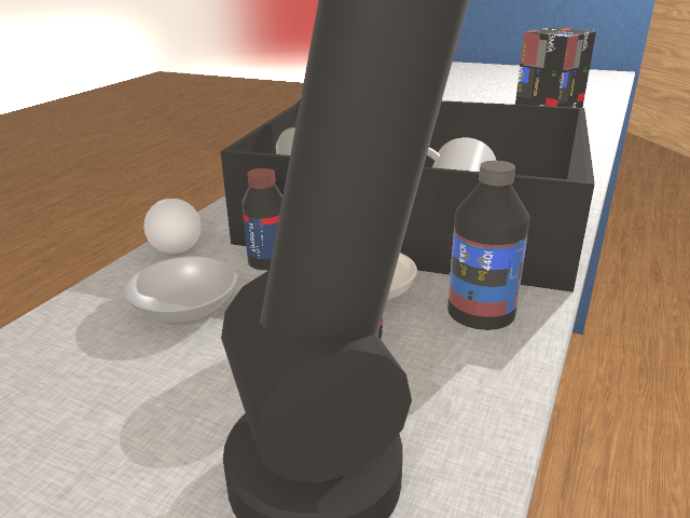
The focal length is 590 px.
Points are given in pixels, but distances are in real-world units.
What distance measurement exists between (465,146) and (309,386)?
507 millimetres

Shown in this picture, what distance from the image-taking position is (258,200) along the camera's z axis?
64.3 cm

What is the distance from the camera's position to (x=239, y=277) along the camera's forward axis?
664 millimetres

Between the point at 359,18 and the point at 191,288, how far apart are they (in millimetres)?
435

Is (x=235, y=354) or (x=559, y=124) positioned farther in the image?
(x=559, y=124)

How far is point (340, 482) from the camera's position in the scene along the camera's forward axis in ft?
1.204

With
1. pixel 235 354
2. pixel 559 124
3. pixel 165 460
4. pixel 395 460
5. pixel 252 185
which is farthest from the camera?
pixel 559 124

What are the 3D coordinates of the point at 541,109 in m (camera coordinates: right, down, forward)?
(0.273, -0.208, 0.837)

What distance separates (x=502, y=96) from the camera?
140.6cm

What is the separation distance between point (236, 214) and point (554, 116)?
462 millimetres

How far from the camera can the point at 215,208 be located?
83.9 centimetres

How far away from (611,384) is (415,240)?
1.404m

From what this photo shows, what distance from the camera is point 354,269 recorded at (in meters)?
0.305

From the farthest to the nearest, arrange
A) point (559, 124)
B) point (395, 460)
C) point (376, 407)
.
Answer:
point (559, 124) → point (395, 460) → point (376, 407)

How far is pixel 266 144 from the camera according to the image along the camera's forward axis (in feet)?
2.576

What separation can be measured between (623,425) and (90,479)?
5.188ft

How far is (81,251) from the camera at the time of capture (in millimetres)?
2605

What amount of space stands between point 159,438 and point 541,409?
0.298 m

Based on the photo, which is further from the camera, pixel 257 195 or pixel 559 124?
pixel 559 124

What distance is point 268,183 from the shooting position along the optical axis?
64.2cm

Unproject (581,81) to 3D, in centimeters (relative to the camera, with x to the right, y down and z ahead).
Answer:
(34.7, -26.1, 88.6)

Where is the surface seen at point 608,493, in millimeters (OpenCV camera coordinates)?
(632, 563, 1449)

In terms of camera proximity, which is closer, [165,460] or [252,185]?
[165,460]
